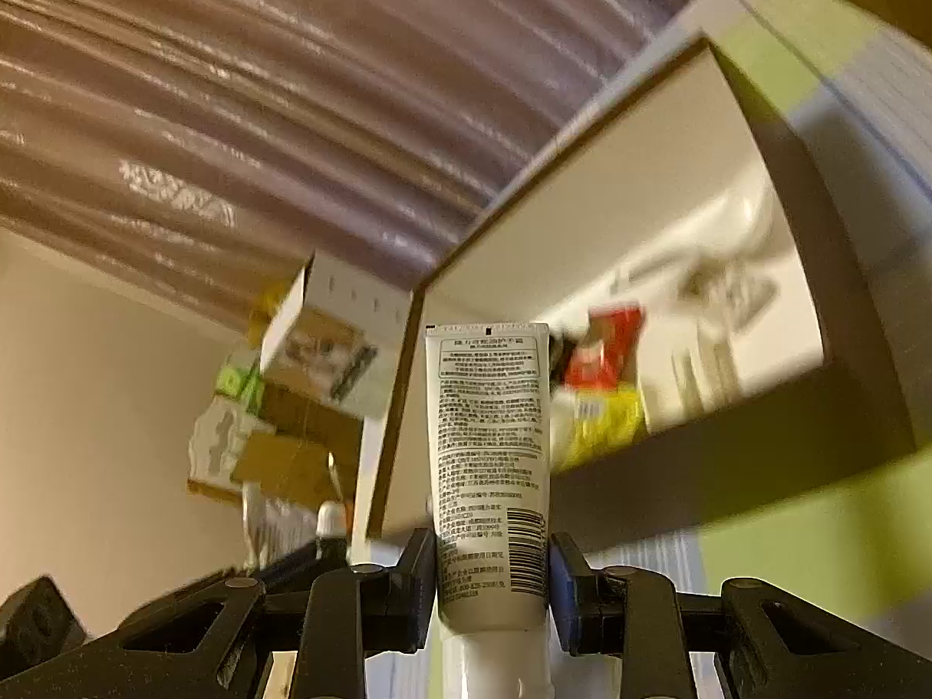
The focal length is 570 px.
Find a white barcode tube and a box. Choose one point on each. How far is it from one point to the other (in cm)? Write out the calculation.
White barcode tube: pixel (486, 374), depth ≈ 12.8 cm
Box: pixel (333, 343), depth ≈ 67.4 cm
Gap across the image ≈ 21.1 cm
Depth gap = 67.4 - 12.8 = 54.6 cm
Total distance = sqrt(gap across the image^2 + depth gap^2) = sqrt(21.1^2 + 54.6^2) = 58.5 cm
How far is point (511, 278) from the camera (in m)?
0.492
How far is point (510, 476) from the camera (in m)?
0.124
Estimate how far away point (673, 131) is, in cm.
33.9
